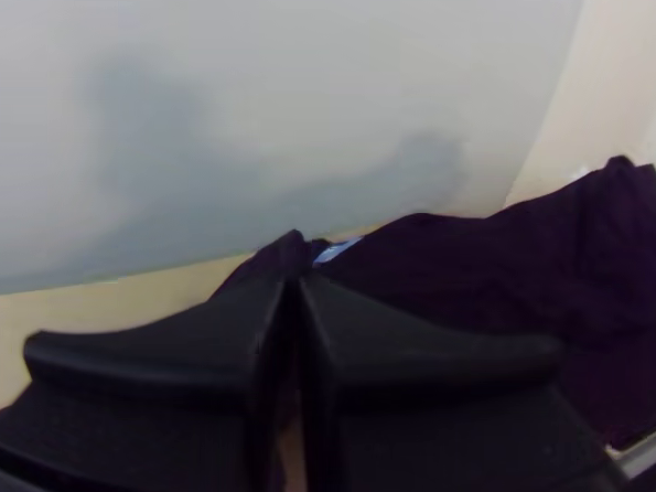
The point at (347, 214) is at a depth of 494mm.
Given the point at (592, 199) and the point at (75, 245), the farther one from the lens is the point at (75, 245).
For the point at (377, 335) versus the point at (189, 292), the deeper object is the point at (189, 292).
When the point at (277, 91) and the point at (583, 87) are compared by camera distance, the farther is the point at (583, 87).
The real-world distance between the point at (347, 214) and the point at (189, 292) is approximately 242mm.
